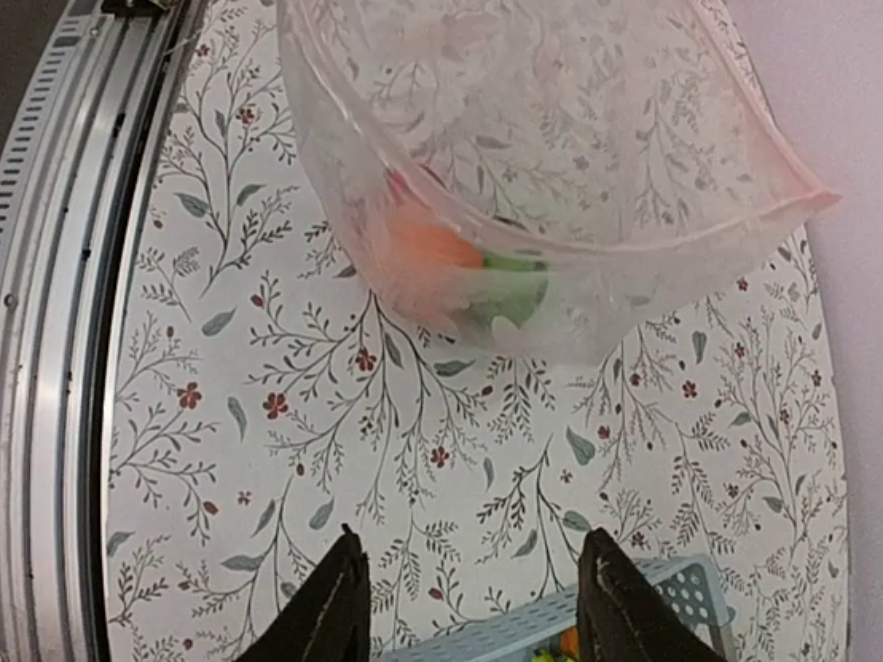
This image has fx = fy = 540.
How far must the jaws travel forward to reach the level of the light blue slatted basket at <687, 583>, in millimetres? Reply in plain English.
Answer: Along the tool axis, the light blue slatted basket at <687, 583> sits beyond the tool tip by 139 millimetres.
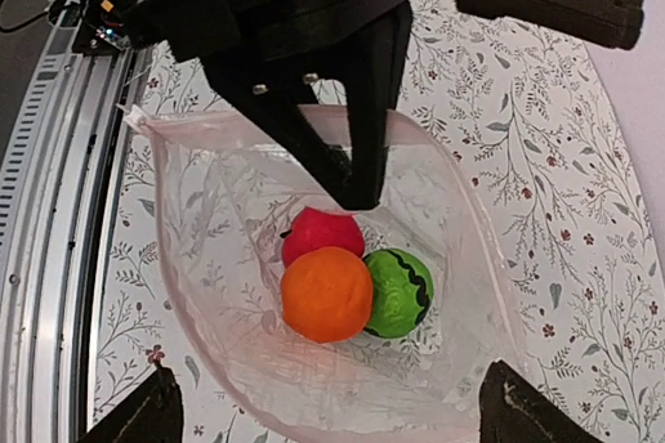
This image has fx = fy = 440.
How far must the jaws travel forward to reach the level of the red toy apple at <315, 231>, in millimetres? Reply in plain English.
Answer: Along the tool axis, the red toy apple at <315, 231> sits beyond the tool tip by 253 millimetres.
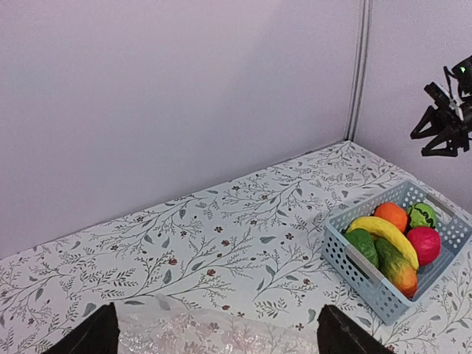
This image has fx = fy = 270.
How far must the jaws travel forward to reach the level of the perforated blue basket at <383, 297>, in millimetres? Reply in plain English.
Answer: Along the tool axis, the perforated blue basket at <383, 297> sits beyond the tool tip by 160 millimetres.
